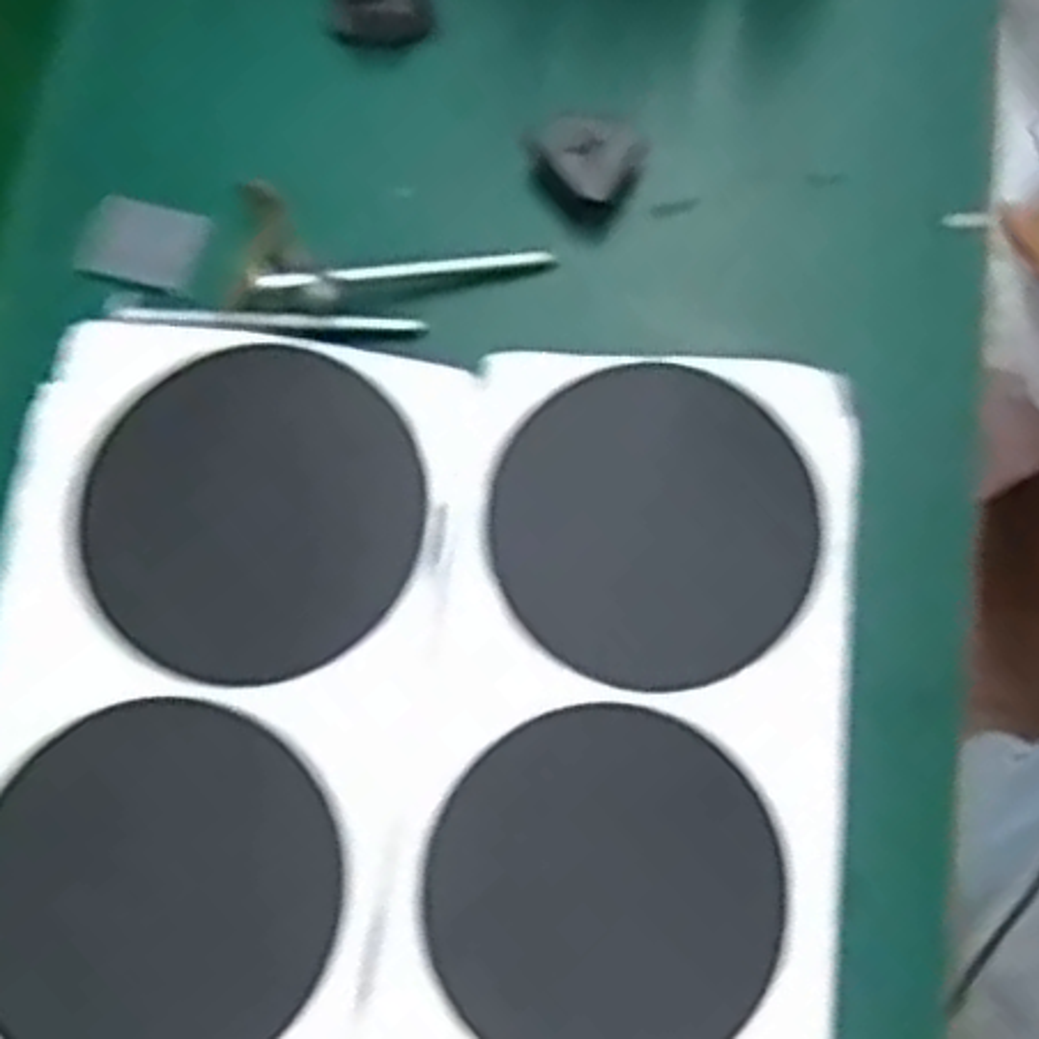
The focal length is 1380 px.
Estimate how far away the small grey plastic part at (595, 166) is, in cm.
49.2
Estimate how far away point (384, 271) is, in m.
0.476
